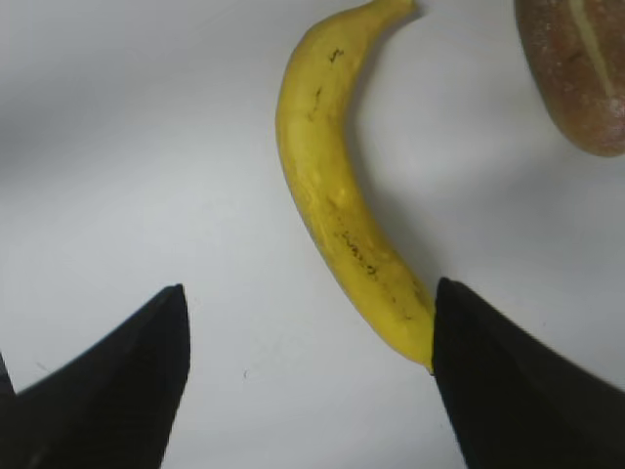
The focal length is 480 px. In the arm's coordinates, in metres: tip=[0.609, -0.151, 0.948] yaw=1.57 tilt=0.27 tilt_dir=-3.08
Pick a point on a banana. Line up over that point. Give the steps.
Banana: at (337, 195)
Spot straight below the gripper: (309, 230)
Error right in the picture: about 0.014 m
Error up in the picture: about 0.018 m
Picture right, in the arm's axes = (cos(yaw), sin(yaw)) = (cos(1.57), sin(1.57)) = (0.001, 1.000)
Picture up, in the arm's axes = (-sin(yaw), cos(yaw)) = (-1.000, 0.001)
Move = error right * picture right + error up * picture up = 0.014 * (0.001, 1.000) + 0.018 * (-1.000, 0.001) = (-0.018, 0.014) m
New position = tip + move = (0.609, -0.151) + (-0.018, 0.014) = (0.591, -0.137) m
Distance to move = sqrt((-0.018)^2 + 0.014^2) = 0.023 m
Already lined up (within 0.02 m)? 0.023 >= 0.02, so no
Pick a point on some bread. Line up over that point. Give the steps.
Bread: at (576, 68)
Spot straight below the gripper: (309, 230)
Error right in the picture: about 0.117 m
Error up in the picture: about 0.075 m
Picture right, in the arm's axes = (cos(yaw), sin(yaw)) = (cos(1.57), sin(1.57)) = (0.001, 1.000)
Picture up, in the arm's axes = (-sin(yaw), cos(yaw)) = (-1.000, 0.001)
Move = error right * picture right + error up * picture up = 0.117 * (0.001, 1.000) + 0.075 * (-1.000, 0.001) = (-0.075, 0.117) m
New position = tip + move = (0.609, -0.151) + (-0.075, 0.117) = (0.534, -0.034) m
Distance to move = sqrt((-0.075)^2 + 0.117^2) = 0.139 m
Already lined up (within 0.02 m)? 0.139 >= 0.02, so no
